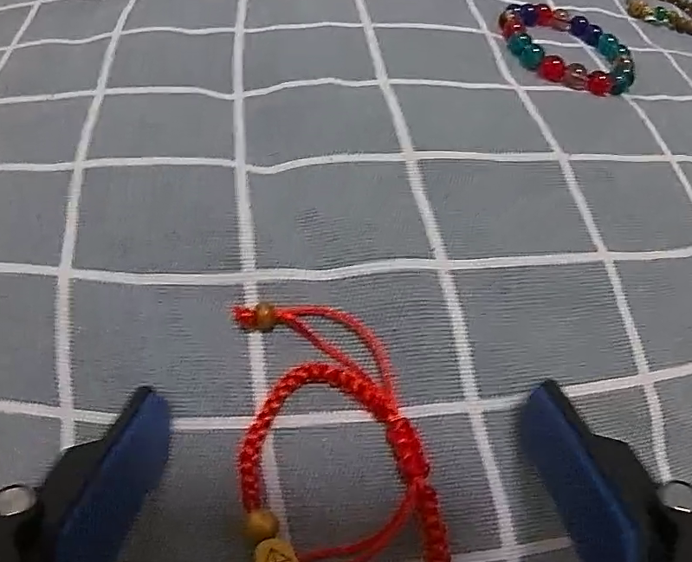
Query: Checking: how far is point 303,151 from my camera right now?
(a) 30 mm
(b) 88 mm
(c) 150 mm
(d) 51 mm
Result: c
Query: Could you check if point 172,445 is closer to the camera than 200 mm?
(a) Yes
(b) No
Result: a
Query: Estimate how far from the lens point 520,445 is.
(a) 464 mm
(b) 114 mm
(c) 230 mm
Result: b
Query: Give me the range from the camera to point 149,391.
(a) 103 mm
(b) 53 mm
Result: a
Query: ok so point 46,98 and point 270,19, which one is further away from the camera in this shot
(a) point 270,19
(b) point 46,98
Result: a
Query: What depth would a depth sensor at the camera report for point 521,60?
(a) 272 mm
(b) 184 mm
Result: b
